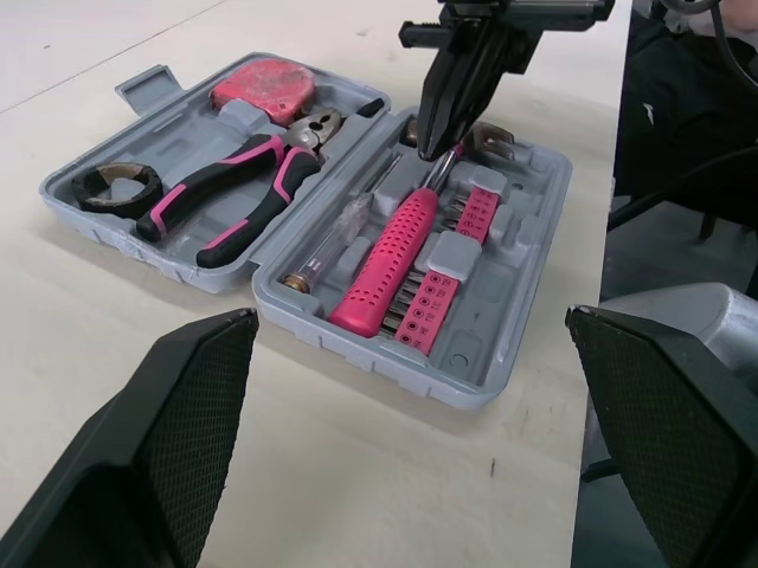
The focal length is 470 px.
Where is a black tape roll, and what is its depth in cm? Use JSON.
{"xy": [114, 189], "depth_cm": 24.7}
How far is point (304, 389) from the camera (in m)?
0.20
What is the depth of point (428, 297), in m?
0.22
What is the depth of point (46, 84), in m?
0.34
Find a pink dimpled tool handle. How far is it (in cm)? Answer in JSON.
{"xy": [386, 260], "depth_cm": 22.7}
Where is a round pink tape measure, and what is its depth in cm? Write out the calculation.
Location: (261, 86)
Edge pixels: (226, 77), (309, 99)
Apparent span = √((309 − 226)² + (99 − 77)²) = 86 px
True span ≈ 5.9 cm
Distance = focal length × true span / apparent span = 470 × 5.9 / 86 = 32.2 cm
